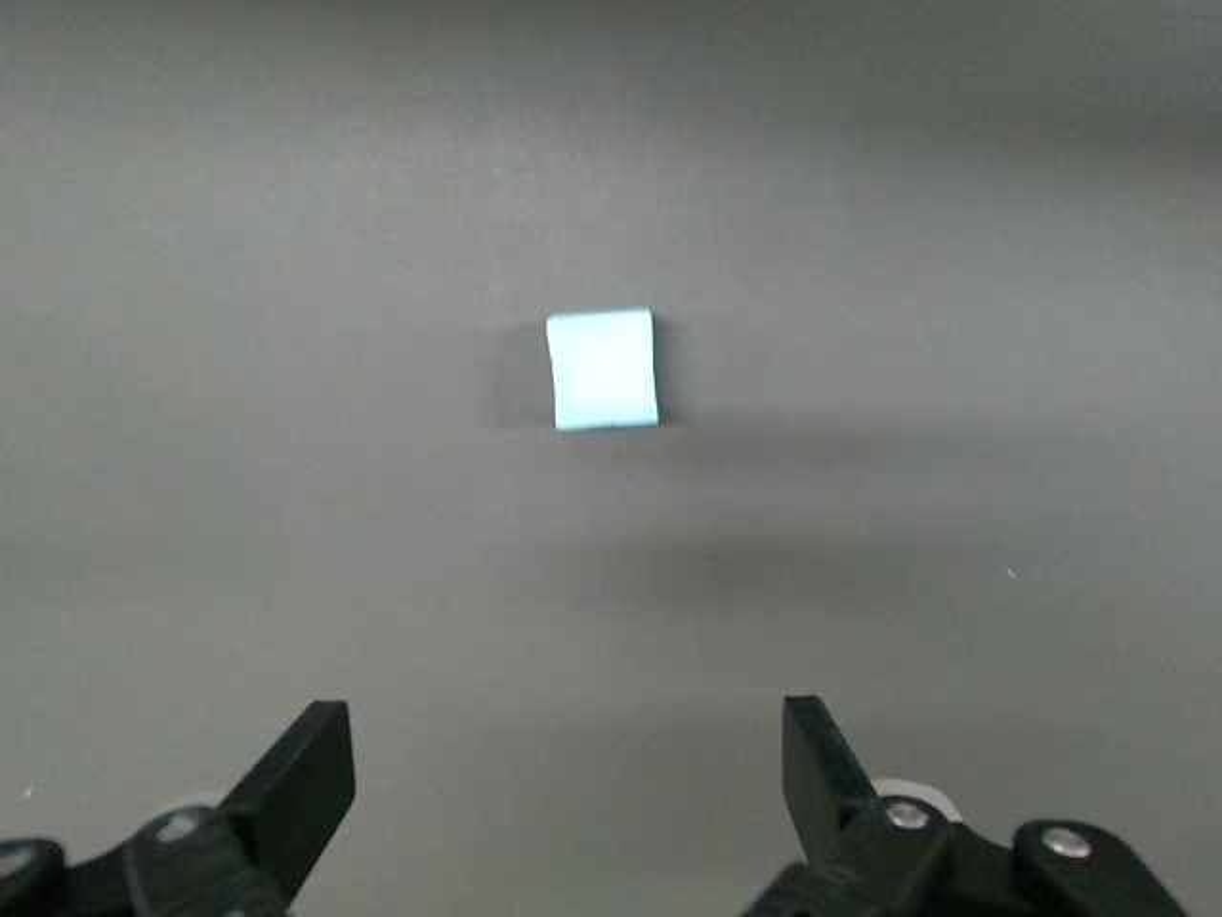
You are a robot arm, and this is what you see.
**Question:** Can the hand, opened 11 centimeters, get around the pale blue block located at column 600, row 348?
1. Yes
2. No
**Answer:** 1. Yes

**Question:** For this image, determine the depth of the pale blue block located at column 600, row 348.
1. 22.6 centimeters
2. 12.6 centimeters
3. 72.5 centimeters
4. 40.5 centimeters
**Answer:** 4. 40.5 centimeters

